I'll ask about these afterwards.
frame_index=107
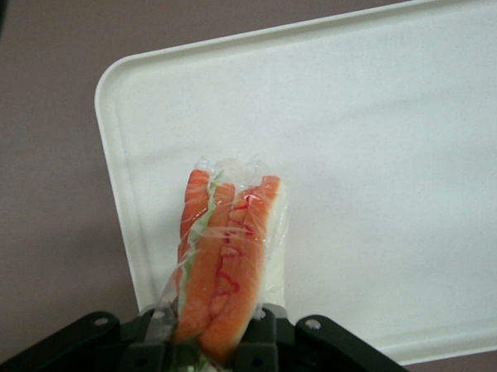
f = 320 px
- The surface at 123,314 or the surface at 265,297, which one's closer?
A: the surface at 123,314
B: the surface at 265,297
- B
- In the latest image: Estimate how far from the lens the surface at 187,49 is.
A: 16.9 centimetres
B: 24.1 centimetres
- B
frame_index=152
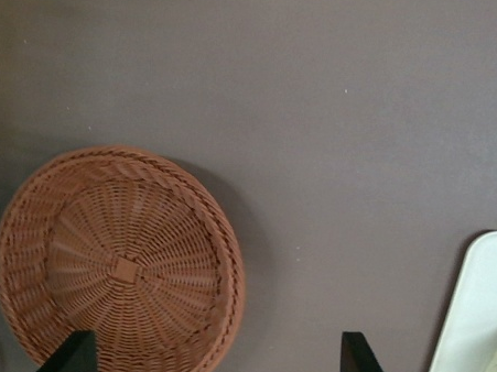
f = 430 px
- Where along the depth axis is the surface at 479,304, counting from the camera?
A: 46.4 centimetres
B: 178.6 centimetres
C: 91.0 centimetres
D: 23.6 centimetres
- A
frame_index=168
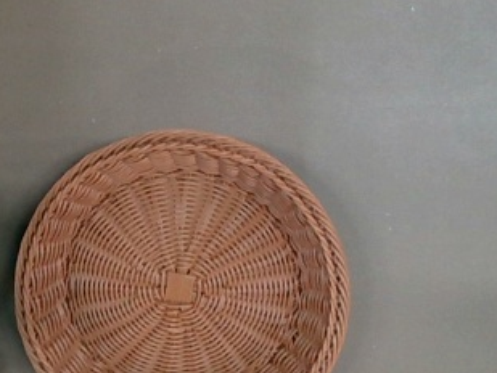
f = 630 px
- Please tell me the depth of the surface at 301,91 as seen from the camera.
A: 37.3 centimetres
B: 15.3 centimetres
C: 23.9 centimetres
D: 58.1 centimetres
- D
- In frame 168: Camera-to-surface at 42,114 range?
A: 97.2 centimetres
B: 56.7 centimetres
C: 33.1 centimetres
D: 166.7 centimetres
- B
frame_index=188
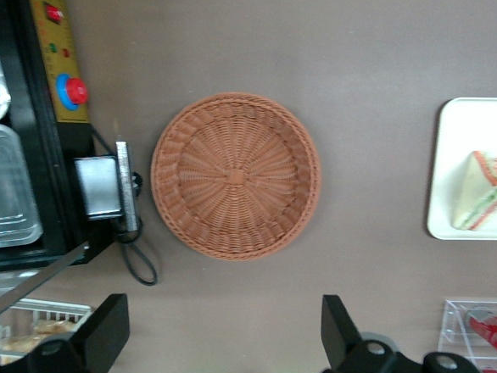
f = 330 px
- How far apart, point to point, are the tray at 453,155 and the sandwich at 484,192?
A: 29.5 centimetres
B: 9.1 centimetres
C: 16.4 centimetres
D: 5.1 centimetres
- B
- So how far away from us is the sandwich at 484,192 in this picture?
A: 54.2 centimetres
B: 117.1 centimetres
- A
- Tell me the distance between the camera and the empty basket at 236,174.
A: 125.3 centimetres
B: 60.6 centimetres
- B
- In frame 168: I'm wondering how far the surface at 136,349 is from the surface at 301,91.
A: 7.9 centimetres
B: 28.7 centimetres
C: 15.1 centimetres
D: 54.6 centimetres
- B
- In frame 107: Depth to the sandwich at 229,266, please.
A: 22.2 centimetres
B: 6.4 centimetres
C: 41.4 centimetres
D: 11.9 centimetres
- D
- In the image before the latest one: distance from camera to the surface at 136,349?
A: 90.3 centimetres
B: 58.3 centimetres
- B
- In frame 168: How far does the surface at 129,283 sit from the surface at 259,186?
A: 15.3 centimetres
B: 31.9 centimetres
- A
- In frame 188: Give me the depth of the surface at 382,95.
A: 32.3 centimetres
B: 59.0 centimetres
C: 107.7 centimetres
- B
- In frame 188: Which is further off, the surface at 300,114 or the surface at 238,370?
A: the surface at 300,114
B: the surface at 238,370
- B
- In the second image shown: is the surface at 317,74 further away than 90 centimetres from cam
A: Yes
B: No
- B
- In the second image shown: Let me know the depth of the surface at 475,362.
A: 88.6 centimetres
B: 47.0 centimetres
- B
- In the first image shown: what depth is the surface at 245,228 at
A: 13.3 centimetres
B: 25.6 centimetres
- A
